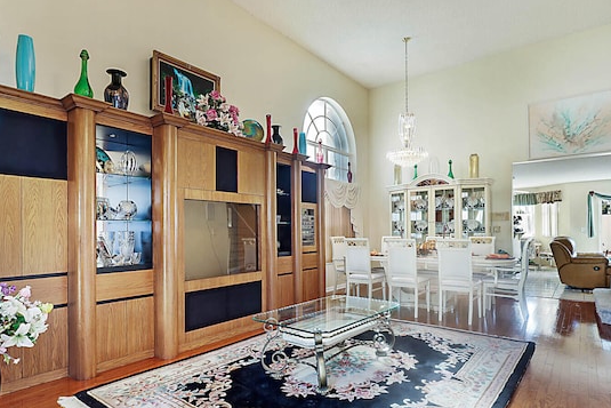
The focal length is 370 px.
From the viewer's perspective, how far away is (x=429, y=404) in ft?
7.34

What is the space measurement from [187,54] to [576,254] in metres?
6.96

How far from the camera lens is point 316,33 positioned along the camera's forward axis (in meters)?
5.48

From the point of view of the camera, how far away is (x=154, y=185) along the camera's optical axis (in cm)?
328

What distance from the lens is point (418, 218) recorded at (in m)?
6.64

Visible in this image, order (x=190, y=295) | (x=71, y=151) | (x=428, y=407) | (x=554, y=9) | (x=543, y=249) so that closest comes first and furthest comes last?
(x=428, y=407)
(x=71, y=151)
(x=190, y=295)
(x=554, y=9)
(x=543, y=249)

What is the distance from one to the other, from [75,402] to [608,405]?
330 centimetres

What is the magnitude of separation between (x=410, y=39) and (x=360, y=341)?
447 cm

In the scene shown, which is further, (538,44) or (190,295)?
(538,44)

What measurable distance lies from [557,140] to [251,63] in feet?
15.7

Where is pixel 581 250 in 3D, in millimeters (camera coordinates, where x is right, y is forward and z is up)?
(6566, 8703, -1117)

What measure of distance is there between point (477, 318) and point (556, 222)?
18.8 feet

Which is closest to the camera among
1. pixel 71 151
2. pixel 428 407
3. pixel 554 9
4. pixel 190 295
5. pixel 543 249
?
pixel 428 407

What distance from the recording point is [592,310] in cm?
478

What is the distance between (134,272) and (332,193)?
12.8 feet

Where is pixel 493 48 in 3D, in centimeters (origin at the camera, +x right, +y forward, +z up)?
(303, 600, 249)

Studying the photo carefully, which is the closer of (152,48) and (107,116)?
(107,116)

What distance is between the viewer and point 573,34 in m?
5.61

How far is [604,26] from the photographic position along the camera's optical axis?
17.7 feet

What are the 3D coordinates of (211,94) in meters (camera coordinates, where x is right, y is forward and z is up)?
(-0.96, 3.84, 1.12)

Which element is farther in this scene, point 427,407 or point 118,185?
point 118,185

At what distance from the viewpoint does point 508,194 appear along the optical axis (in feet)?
19.8

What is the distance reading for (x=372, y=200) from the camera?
7.49 m
